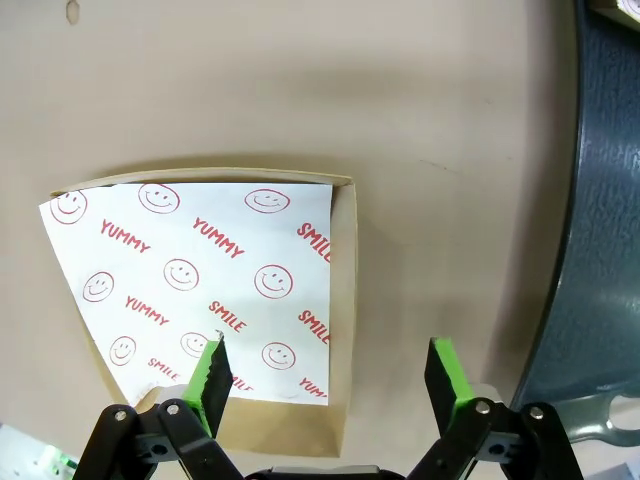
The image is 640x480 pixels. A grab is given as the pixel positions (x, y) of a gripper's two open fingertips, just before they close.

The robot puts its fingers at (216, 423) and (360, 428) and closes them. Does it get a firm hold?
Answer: Yes

